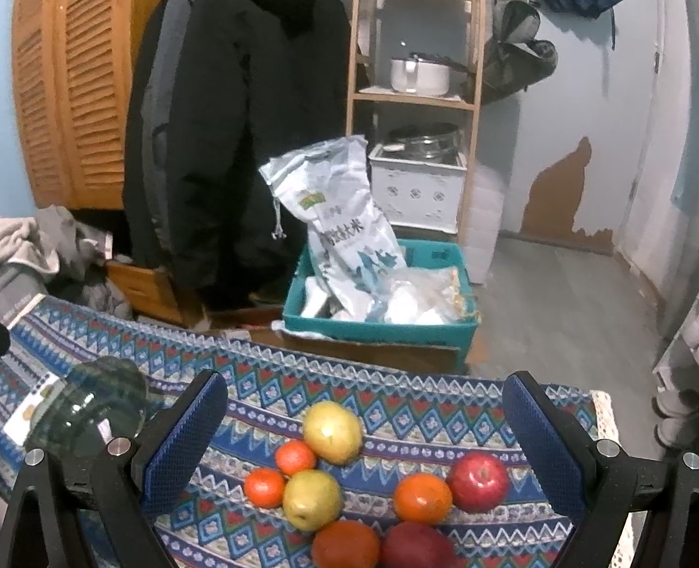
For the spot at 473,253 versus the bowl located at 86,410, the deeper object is the spot at 473,253.
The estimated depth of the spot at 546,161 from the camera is 52.3 inches.
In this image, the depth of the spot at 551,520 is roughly 10.9 inches.
